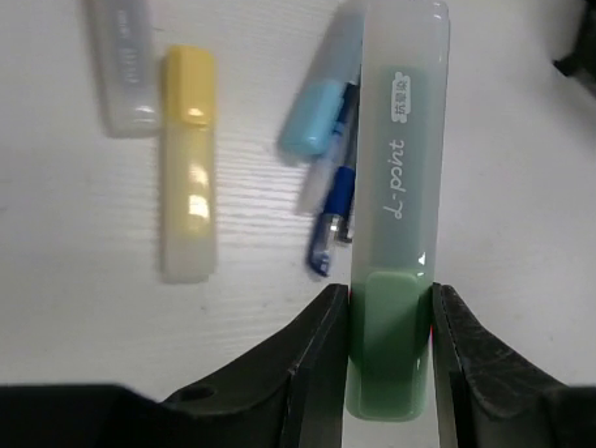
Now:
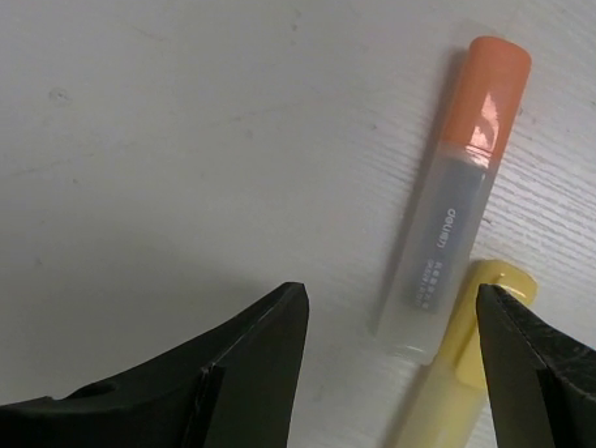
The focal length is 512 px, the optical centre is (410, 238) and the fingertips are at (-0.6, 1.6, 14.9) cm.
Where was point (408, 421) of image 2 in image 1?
[167, 168]
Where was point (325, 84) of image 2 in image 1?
out of view
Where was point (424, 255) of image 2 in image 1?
[116, 47]
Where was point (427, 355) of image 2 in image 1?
[157, 121]
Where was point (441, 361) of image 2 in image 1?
[169, 119]
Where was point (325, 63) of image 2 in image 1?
out of view
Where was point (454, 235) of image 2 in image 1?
[133, 28]
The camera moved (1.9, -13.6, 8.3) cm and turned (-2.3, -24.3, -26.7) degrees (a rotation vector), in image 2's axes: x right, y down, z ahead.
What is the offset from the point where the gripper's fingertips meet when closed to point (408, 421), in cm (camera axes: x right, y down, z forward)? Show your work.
In image 1: (167, 168)
Lens distortion: small
With the camera's turn undone = (167, 168) rotated by (2.3, 24.3, 26.7) degrees = (448, 107)
Shift in y = 107 - 421 = -314 px
Pixels from centre = 107 - 238 = -131 px
Depth = (focal length × move down - pixels from centre × move ahead) / shift = (512 × (-13.6) - (-131) × 8.3) / (-314) = (-6963.2 - (-1087.3)) / (-314) = -5875.9 / (-314) = 18.7 cm
Right of the camera = (x - centre x) × depth / focal length = (408 - 410) × 18.7 / 512 = -0.1 cm
Down from the camera = (y - centre y) × depth / focal length = (421 - 238) × 18.7 / 512 = 6.7 cm
Offset = (right, down, depth) - fingertips = (-0.1, 6.7, 18.7) - (-0.6, 1.6, 14.9) = (0.5, 5.1, 3.8) cm
Between the fingers? no
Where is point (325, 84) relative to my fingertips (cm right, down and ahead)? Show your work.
In image 1: out of view, so can't triangulate
Depth by eye ≈ 18.3 cm
Right of the camera = (x - centre x) × depth / focal length = (325 - 410) × 18.3 / 512 = -3.0 cm
Down from the camera = (y - centre y) × depth / focal length = (84 - 238) × 18.3 / 512 = -5.5 cm
Offset = (right, down, depth) - fingertips = (-3.0, -5.5, 18.3) - (-0.6, 1.6, 14.9) = (-2.4, -7.1, 3.4) cm
Between the fingers? no
